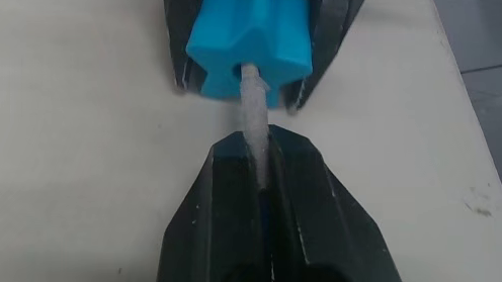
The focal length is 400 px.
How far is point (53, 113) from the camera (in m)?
0.10
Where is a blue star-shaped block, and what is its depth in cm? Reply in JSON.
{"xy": [253, 22], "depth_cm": 9.5}
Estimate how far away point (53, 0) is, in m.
0.13
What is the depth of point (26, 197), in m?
0.09
